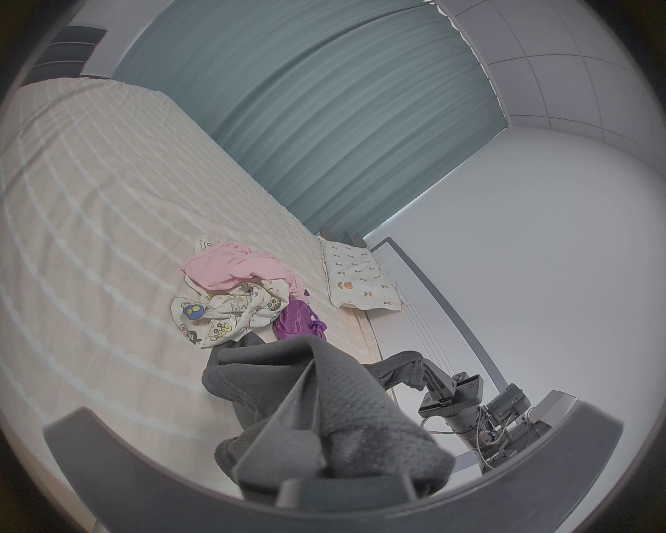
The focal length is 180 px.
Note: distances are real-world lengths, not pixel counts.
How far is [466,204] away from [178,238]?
1616 mm

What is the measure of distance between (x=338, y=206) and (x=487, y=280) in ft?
4.289

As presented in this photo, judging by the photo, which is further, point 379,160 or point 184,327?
point 379,160

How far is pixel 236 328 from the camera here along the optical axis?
301mm

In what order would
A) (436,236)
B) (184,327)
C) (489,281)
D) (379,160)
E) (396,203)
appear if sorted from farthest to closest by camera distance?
(396,203) > (379,160) > (436,236) > (489,281) > (184,327)

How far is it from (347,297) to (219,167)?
939mm

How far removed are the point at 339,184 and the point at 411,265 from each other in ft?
3.062

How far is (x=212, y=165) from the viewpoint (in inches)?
27.83

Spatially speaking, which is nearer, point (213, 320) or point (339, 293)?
point (213, 320)

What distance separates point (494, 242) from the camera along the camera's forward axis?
0.791 metres

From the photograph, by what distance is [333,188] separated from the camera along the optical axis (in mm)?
1524

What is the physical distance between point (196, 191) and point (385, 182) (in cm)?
149.5

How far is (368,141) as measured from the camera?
4.331ft

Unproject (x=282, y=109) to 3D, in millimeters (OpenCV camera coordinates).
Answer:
(-394, -1234, 1108)

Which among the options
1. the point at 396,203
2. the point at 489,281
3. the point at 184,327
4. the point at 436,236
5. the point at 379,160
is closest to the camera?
the point at 184,327

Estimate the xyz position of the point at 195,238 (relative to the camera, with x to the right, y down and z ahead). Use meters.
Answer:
(-0.361, -0.073, 0.404)

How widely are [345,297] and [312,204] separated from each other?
3.370ft

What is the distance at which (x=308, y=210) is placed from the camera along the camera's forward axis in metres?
1.603

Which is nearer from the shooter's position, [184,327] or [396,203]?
[184,327]

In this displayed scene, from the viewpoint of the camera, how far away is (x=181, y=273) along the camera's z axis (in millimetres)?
319

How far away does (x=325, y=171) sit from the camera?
1431 mm

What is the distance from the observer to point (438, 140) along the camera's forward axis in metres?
1.331

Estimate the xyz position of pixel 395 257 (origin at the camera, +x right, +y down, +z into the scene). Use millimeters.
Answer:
(459, -67, 1273)
